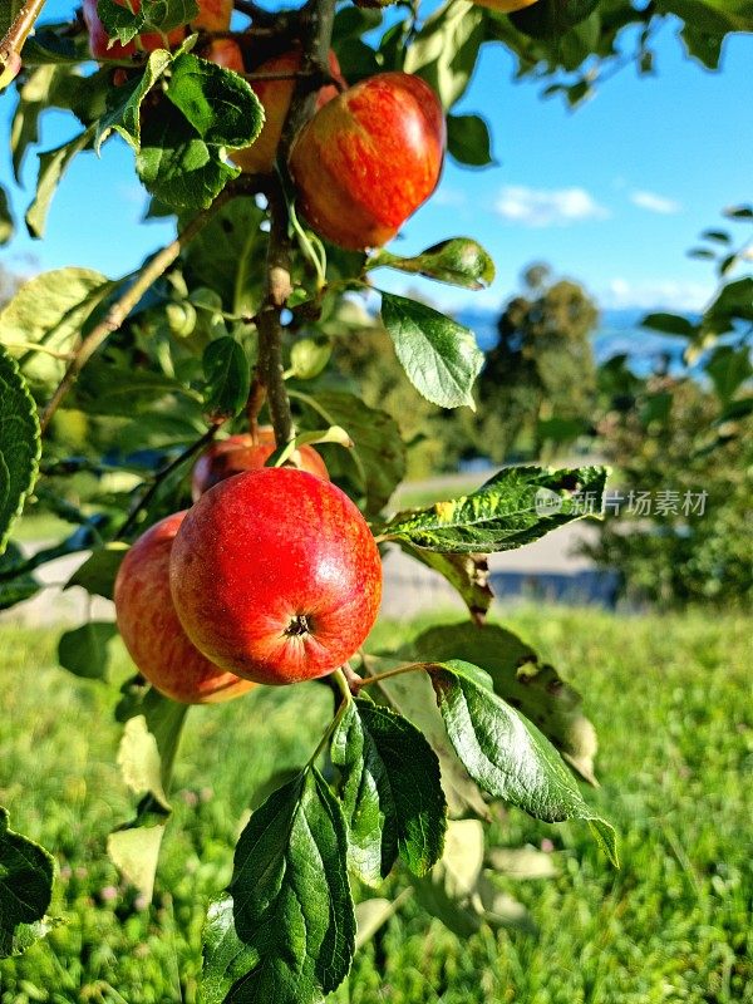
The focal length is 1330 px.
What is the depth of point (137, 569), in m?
0.507
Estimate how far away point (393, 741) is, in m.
0.453
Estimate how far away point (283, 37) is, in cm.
53.3
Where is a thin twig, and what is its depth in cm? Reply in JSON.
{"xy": [127, 305], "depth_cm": 47.3}
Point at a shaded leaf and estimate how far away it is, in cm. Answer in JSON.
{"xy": [502, 510], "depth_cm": 46.2}
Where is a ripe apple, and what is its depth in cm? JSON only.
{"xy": [275, 575], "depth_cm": 43.0}
